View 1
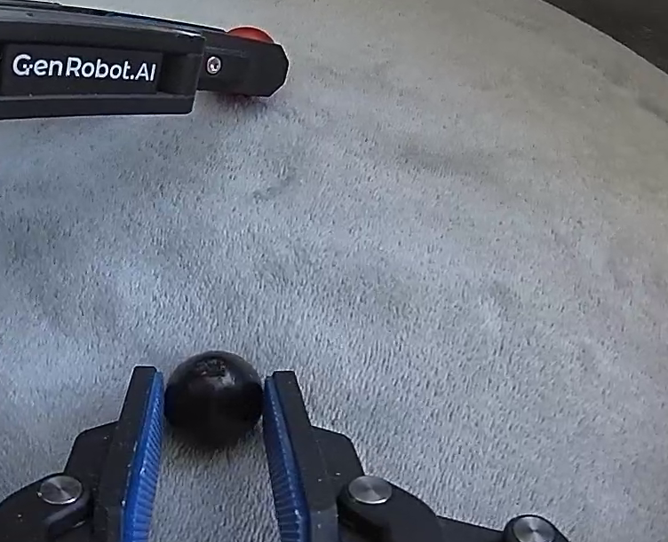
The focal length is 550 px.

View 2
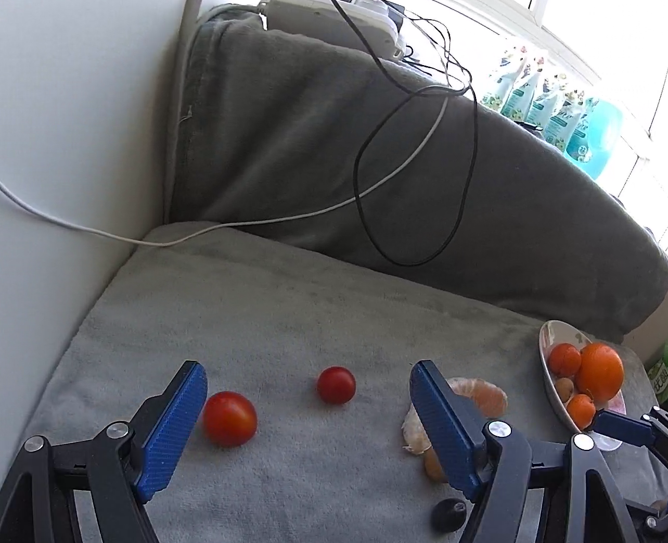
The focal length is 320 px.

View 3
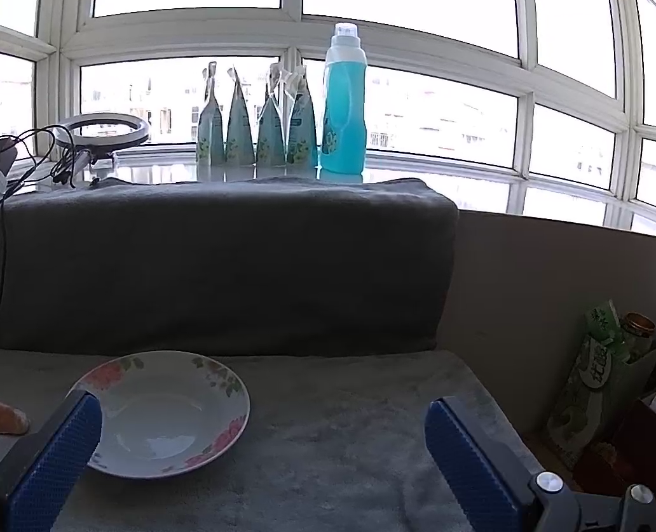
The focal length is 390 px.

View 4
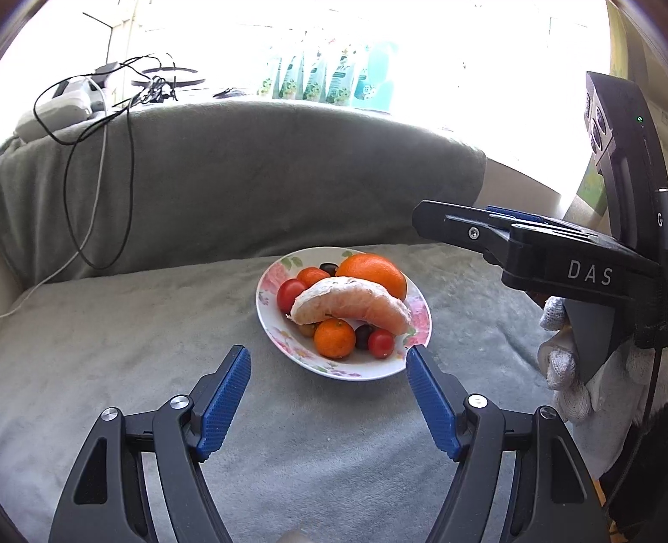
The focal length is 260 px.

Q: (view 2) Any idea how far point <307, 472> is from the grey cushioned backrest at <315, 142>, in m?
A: 0.251
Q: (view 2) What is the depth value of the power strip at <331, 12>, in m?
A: 0.210
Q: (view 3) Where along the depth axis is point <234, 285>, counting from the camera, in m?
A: 0.450
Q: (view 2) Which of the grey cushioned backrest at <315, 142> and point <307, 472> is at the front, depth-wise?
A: point <307, 472>
